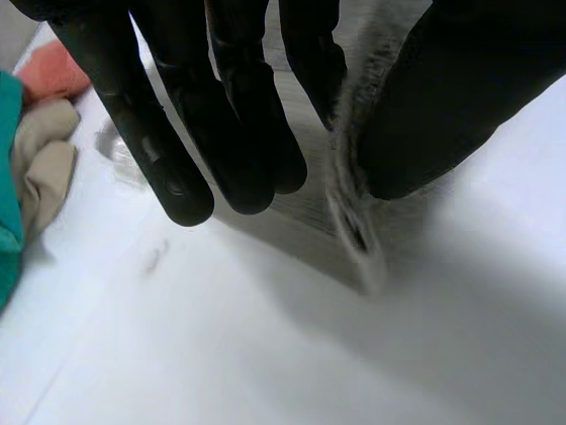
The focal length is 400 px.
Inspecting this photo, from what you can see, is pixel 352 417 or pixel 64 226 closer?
pixel 352 417

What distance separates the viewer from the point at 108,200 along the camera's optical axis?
1.085 feet

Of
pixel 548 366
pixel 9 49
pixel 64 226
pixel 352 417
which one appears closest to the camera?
pixel 548 366

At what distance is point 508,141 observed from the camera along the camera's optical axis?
176mm

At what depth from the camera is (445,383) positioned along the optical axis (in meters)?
0.155

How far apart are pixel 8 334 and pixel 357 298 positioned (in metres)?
0.313

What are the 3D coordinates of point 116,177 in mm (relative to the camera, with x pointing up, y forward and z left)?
(29, 337, 140)

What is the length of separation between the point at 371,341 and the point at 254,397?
6.7 centimetres

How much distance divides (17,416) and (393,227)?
0.983 feet

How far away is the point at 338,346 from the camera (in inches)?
7.18

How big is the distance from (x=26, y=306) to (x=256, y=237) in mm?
239

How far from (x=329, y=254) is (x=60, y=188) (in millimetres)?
284

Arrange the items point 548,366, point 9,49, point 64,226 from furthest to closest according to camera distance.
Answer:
1. point 9,49
2. point 64,226
3. point 548,366

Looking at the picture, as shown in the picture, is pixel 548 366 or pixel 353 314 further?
pixel 353 314

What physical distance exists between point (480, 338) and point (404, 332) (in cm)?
3.0

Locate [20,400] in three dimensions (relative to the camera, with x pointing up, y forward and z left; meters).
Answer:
(-0.139, 0.294, 0.193)

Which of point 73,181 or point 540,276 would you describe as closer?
point 540,276

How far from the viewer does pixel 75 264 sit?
0.323 metres

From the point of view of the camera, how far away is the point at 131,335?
0.257 m

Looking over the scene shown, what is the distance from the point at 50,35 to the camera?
0.619 meters

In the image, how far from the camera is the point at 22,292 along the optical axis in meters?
0.351

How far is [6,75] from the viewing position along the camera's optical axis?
385mm

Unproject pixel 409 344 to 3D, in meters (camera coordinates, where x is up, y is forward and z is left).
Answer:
(-0.056, 0.166, -0.054)
